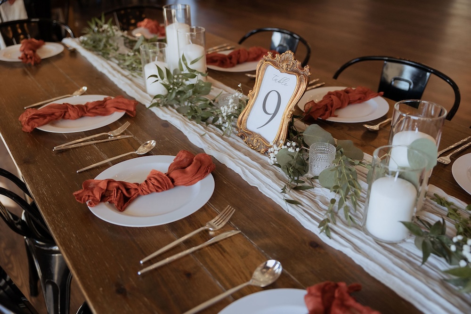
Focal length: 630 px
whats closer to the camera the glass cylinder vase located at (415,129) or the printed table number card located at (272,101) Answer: The glass cylinder vase is nearer.
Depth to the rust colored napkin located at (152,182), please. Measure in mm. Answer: Roughly 1255 mm from the viewpoint.
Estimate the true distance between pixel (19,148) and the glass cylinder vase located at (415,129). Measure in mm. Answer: I get 882 mm.
